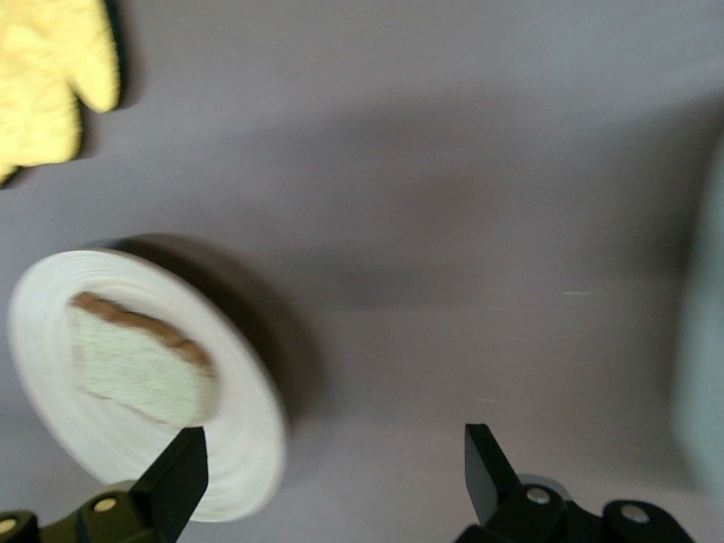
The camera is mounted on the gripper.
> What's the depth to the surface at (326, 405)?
around 396 mm
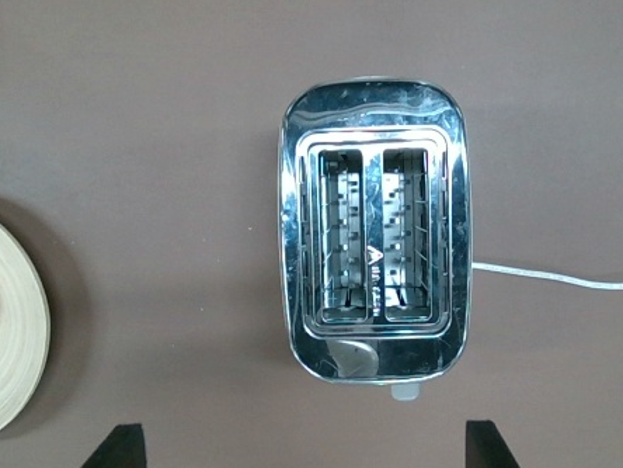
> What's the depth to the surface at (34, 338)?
around 634 mm
